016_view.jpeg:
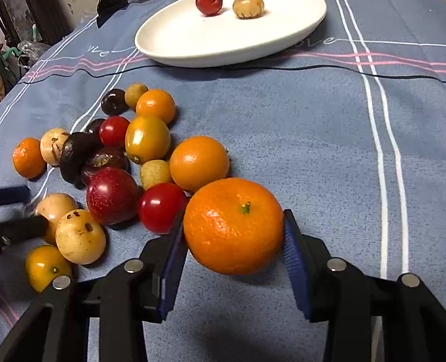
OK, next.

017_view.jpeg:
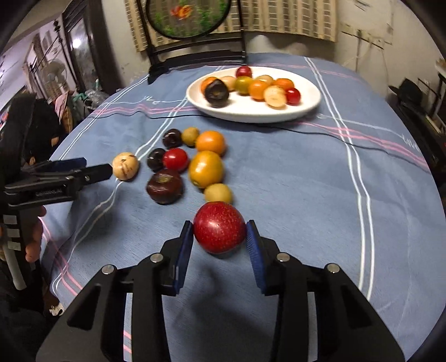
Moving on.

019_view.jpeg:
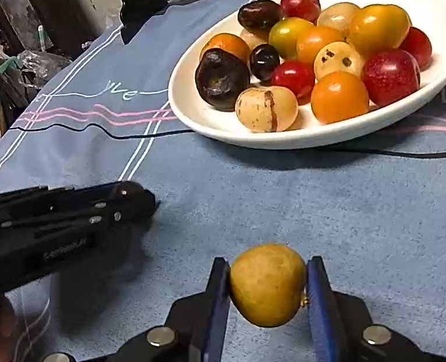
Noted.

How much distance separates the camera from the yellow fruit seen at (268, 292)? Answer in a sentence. The depth is 11.0 centimetres.
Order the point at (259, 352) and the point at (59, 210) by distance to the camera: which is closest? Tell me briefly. Should be the point at (259, 352).
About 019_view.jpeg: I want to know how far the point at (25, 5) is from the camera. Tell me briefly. Estimated at 140.9 centimetres.
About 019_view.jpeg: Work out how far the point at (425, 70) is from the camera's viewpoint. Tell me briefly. 21.7 centimetres from the camera.
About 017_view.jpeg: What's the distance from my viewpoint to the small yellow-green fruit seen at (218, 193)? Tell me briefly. About 15.9 centimetres from the camera.
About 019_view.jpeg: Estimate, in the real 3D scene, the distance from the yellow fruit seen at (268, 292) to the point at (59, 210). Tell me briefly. Looks like 18.4 centimetres.
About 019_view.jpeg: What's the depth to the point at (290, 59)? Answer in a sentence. The camera is 28.6 centimetres from the point at (290, 59).
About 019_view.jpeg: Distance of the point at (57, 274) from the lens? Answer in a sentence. The point at (57, 274) sits about 25.6 centimetres away.
